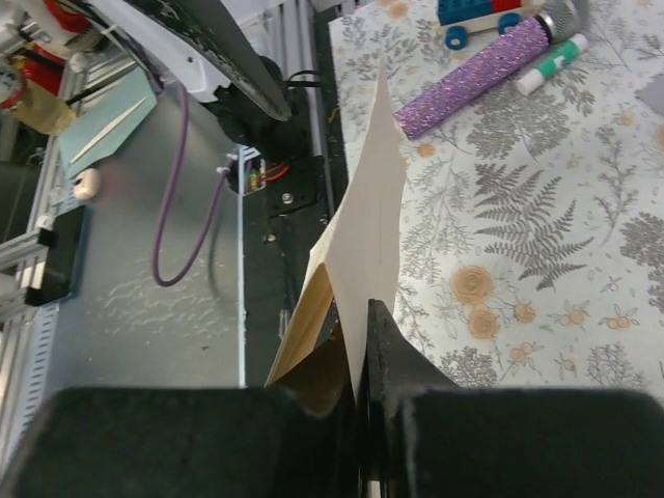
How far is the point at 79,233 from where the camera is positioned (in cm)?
75.6

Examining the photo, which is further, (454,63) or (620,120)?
(454,63)

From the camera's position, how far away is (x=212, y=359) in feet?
1.780

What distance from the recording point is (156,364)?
579 millimetres

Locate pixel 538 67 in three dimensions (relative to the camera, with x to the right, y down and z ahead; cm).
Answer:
(22.4, -19.6, 46.8)

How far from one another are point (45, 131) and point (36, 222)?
0.216m

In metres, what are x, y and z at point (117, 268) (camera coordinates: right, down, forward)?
(-0.314, 0.028, 0.687)

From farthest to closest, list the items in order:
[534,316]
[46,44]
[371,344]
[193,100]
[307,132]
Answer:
1. [46,44]
2. [193,100]
3. [307,132]
4. [534,316]
5. [371,344]

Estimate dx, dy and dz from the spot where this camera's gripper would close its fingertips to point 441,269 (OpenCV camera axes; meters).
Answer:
(0.101, 0.001, 0.306)

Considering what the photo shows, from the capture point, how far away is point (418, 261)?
1.543ft

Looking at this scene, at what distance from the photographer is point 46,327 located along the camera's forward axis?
709mm

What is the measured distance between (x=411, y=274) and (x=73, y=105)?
0.845 m

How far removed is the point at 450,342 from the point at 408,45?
1.324 ft

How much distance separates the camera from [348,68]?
0.631m

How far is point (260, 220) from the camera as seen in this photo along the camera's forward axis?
59.1 centimetres

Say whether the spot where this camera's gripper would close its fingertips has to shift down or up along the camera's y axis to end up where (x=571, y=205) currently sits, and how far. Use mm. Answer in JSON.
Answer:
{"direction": "up", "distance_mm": 62}

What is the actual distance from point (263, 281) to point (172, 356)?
14.9 cm

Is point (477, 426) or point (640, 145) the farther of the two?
point (640, 145)

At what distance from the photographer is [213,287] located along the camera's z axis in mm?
584

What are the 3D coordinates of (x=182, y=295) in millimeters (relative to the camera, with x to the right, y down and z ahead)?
(-195, 61, 605)

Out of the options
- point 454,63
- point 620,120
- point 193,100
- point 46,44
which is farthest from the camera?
point 46,44

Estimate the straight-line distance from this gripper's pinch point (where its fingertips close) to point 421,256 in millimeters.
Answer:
333

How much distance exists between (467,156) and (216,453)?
19.70 inches

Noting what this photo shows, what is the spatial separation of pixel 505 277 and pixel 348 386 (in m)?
0.378

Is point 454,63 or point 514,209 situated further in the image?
point 454,63

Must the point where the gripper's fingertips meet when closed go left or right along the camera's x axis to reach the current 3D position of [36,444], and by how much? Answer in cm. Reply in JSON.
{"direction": "left", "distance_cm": 3.3}

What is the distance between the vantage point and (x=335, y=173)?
22.43 inches
